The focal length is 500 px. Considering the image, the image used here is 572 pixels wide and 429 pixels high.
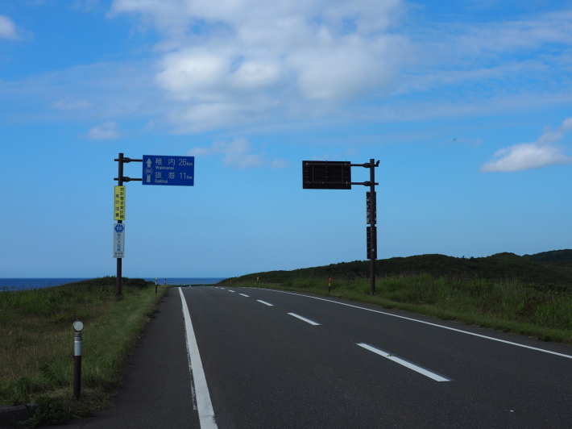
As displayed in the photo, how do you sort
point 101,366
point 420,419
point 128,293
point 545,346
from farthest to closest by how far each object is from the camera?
point 128,293, point 545,346, point 101,366, point 420,419

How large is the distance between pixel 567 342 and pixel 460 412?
6.22 m

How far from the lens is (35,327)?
16344 mm

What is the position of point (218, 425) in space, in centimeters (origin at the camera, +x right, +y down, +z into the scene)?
(-68, 212, 503)

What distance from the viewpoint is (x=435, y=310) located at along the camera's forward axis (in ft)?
50.6

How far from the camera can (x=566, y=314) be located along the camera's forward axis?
12.7m

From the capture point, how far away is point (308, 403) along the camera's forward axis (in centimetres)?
573

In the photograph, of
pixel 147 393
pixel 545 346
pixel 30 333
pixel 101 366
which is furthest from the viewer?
pixel 30 333

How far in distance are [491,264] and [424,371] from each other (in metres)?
61.7

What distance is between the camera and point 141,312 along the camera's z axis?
15.5 meters

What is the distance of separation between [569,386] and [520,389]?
2.41 feet

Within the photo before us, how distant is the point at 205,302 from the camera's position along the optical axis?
21.0m

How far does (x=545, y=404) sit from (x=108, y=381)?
17.8ft

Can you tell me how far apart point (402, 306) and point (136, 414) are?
13.0 meters

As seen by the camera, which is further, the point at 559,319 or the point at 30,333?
the point at 30,333

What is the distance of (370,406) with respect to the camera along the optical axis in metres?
5.56

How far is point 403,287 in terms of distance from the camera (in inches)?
884

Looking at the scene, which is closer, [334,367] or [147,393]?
[147,393]

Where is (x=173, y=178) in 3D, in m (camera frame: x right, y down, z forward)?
(-5.63, -1.80, 25.11)

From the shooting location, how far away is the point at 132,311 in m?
16.3

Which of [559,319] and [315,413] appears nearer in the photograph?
[315,413]

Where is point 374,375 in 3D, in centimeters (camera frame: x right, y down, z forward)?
(125, 227, 709)

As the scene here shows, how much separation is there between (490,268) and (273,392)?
6098cm
